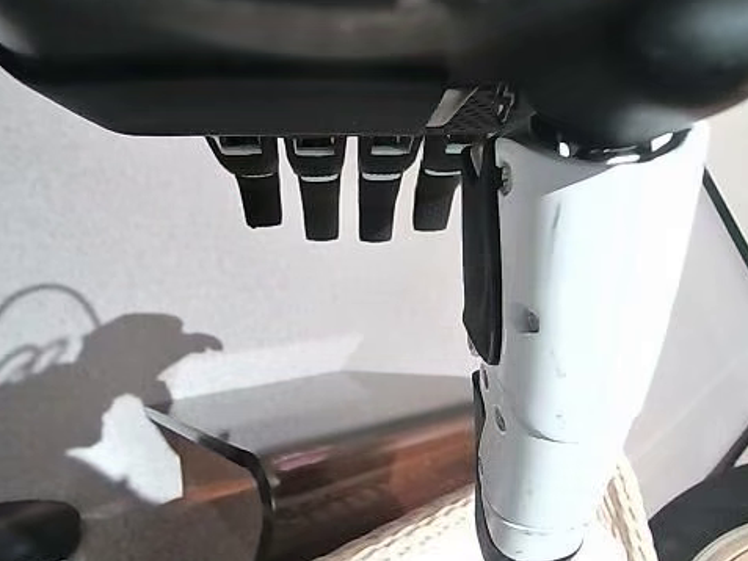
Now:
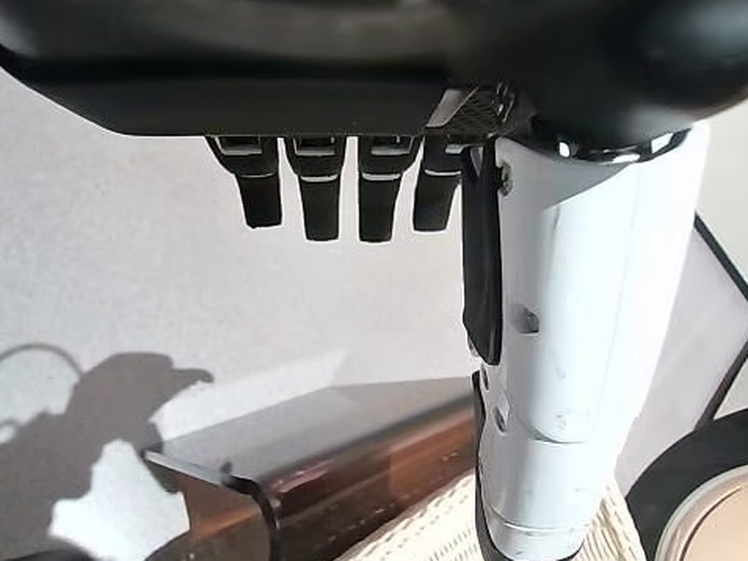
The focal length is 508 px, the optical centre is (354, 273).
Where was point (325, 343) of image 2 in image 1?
[343, 326]
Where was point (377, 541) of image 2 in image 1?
[376, 544]
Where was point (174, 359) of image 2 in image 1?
[186, 322]
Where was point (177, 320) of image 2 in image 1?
[196, 281]
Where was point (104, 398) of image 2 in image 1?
[112, 350]
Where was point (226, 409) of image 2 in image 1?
[234, 379]
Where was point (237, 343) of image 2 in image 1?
[253, 313]
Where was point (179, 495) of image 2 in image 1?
[176, 458]
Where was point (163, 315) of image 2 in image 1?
[183, 274]
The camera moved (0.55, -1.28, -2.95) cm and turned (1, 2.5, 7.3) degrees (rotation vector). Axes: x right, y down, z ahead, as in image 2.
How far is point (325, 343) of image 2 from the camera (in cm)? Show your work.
Match in image 1: (343, 326)
Lens distortion: small
With the camera's turn undone = (343, 326) rotated by (-1, -2.5, -7.3) degrees = (328, 337)
Parallax in y = 337 - 343 = -6 px, too small to triangulate
Depth ~ 77.0 cm
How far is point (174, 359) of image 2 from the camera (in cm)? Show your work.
Match in image 1: (186, 322)
Lens distortion: small
With the camera's turn undone = (186, 322) rotated by (-1, -2.5, -7.3) degrees = (169, 355)
Parallax in x = 169 - 174 = -5 px, too small to triangulate
Depth ~ 66.5 cm
